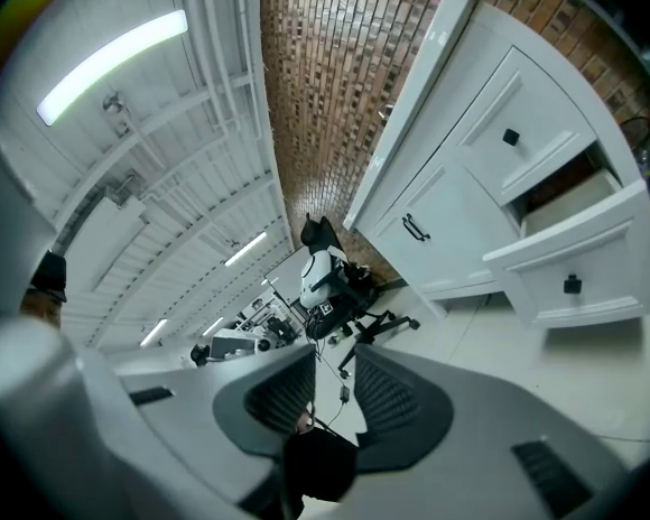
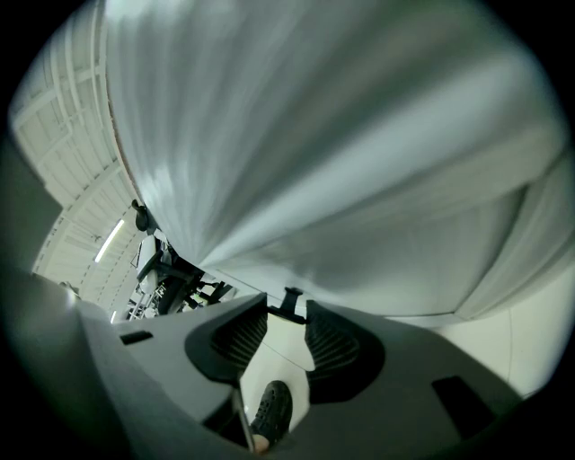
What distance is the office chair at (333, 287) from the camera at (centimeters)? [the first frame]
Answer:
101.7
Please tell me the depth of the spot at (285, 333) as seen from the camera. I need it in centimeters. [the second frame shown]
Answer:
47.2
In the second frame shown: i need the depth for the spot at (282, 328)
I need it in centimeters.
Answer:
50.0
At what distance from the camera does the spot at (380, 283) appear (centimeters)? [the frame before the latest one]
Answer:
223.7
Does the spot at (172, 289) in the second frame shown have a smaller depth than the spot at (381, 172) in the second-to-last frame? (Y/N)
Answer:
N
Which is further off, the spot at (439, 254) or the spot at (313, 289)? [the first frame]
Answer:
spot at (313, 289)
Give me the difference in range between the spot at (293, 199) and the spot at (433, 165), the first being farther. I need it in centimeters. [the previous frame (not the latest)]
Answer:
249.5
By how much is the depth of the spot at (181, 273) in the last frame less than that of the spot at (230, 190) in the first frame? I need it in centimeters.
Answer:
189.5
